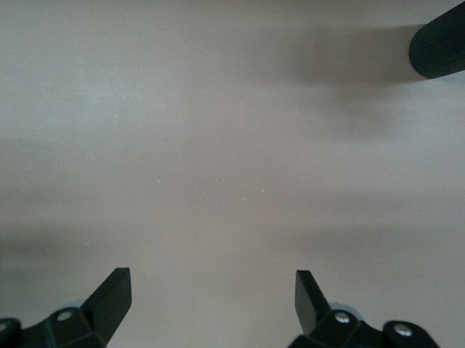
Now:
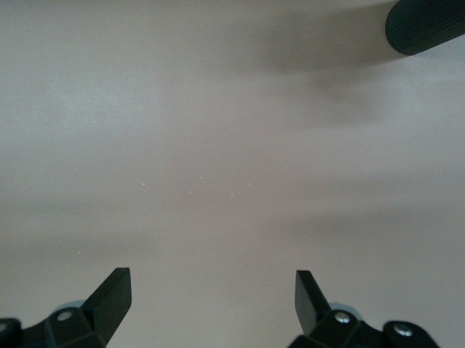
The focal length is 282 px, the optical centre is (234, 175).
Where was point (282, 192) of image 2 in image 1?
[294, 201]
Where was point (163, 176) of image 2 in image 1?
[178, 175]
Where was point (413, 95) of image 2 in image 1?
[431, 117]
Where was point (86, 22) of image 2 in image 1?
[118, 18]
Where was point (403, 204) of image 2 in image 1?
[412, 223]
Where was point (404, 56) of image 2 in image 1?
[425, 79]
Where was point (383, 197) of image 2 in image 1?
[393, 215]
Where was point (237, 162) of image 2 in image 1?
[252, 168]
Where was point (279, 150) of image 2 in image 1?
[295, 159]
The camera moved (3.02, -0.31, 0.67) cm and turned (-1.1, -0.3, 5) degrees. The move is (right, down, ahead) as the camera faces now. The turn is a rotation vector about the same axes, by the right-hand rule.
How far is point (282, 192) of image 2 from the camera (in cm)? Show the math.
In image 1: (294, 201)
Lens distortion: small
Corrected for the turn = (294, 201) rotated by (1.1, 0.3, -5) degrees = (297, 190)
Parallax in x = 297 - 282 = 15 px
Pixels from centre = 297 - 234 = 63 px
Depth = (focal length * move right - pixels from centre * move ahead) / parallax = (282 * 3.02 - 63 * 0.67) / 15 = (851.64 - 42.21) / 15 = 809.43 / 15 = 54.0 cm
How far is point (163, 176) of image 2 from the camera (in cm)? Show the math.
In image 1: (178, 175)
Lens distortion: small
Corrected for the turn = (178, 175) rotated by (1.1, 0.3, -5) degrees = (180, 174)
Parallax in x = 180 - 163 = 17 px
Pixels from centre = 180 - 234 = -54 px
Depth = (focal length * move right - pixels from centre * move ahead) / parallax = (282 * 3.02 - (-54) * 0.67) / 17 = (851.64 - (-36.18)) / 17 = 887.82 / 17 = 52.2 cm
